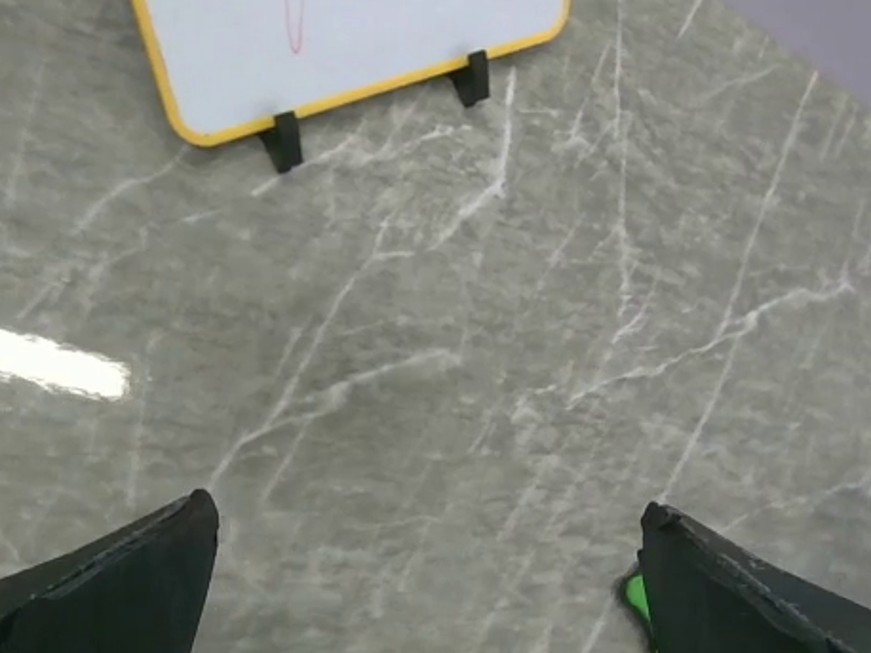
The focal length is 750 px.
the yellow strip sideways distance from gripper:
11.2 cm to the left
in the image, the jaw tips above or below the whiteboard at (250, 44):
below
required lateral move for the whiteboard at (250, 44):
left
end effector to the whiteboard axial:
33.9 cm
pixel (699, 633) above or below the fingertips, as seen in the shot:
below
